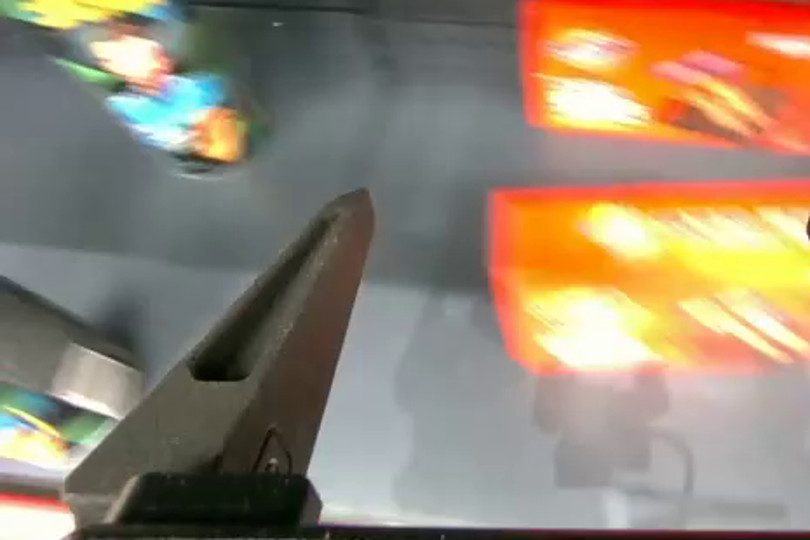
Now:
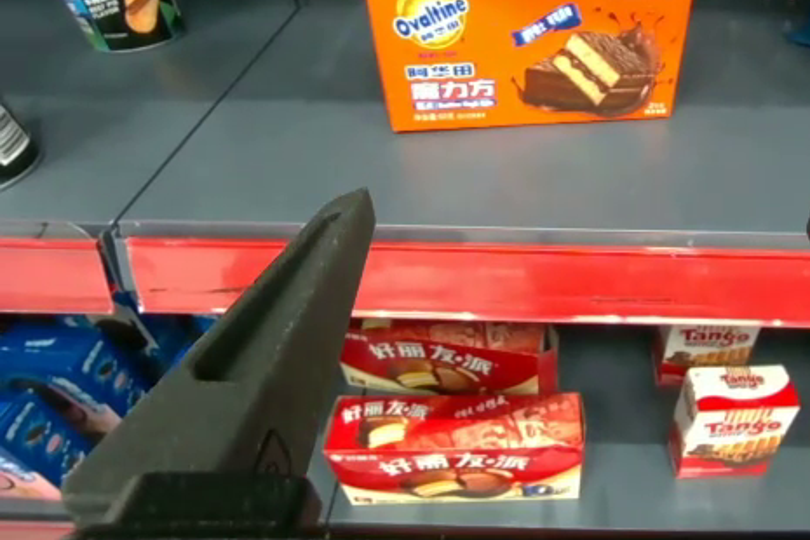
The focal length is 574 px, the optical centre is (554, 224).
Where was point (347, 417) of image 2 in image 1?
hidden
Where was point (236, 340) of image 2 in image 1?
on the gripper
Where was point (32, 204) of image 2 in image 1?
hidden
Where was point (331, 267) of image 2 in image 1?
on the gripper
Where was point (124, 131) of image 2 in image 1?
hidden
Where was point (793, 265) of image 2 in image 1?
out of view
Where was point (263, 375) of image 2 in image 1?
on the gripper
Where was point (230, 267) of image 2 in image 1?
out of view
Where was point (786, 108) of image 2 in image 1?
out of view
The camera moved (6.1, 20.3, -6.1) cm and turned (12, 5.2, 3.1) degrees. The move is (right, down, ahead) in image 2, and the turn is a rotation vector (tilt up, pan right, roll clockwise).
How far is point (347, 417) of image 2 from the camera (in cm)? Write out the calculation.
In image 1: hidden, so can't triangulate
Depth ~ 55.2 cm
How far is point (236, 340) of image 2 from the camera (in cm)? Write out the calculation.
In image 1: it moves with the camera, so can't triangulate
Depth ~ 8.1 cm
